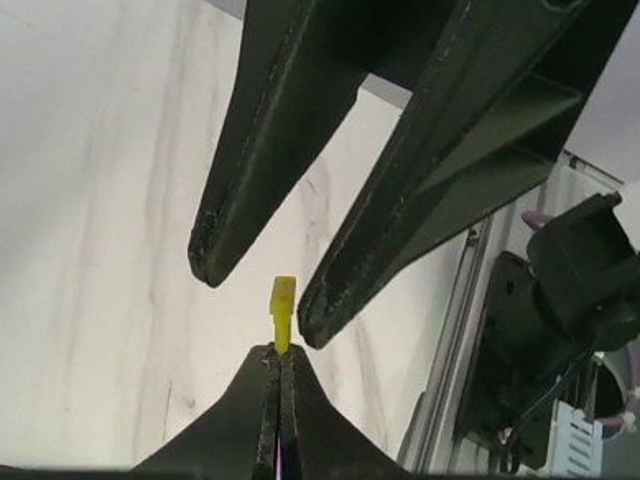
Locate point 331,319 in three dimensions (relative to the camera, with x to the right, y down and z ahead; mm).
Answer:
(2, 17, 133)

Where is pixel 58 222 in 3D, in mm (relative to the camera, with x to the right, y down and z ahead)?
(-186, -12, 448)

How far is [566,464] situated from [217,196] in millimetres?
428

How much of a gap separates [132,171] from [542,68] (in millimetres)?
406

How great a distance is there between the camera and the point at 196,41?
0.64m

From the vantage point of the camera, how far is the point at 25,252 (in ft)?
1.39

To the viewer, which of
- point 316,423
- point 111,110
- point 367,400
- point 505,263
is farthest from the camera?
point 505,263

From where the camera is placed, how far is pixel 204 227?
0.452 ft

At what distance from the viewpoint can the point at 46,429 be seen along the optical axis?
0.36m

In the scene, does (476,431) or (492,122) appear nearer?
(492,122)

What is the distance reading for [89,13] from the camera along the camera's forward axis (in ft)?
1.99

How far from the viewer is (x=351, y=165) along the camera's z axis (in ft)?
1.99

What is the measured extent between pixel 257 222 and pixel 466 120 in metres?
0.05

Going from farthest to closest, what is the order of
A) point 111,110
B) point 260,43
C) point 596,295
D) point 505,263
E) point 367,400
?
1. point 505,263
2. point 111,110
3. point 367,400
4. point 596,295
5. point 260,43

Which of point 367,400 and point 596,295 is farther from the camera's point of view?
point 367,400

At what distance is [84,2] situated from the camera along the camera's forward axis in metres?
0.61

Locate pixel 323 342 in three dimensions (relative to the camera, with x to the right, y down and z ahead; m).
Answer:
(0.001, 0.022, 0.137)

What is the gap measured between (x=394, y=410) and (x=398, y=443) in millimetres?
25

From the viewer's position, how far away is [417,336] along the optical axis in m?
0.51

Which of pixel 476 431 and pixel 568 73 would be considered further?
pixel 476 431

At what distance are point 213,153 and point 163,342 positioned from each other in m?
0.19

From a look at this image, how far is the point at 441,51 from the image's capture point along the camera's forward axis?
4.78 inches

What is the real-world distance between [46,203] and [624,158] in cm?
61.8
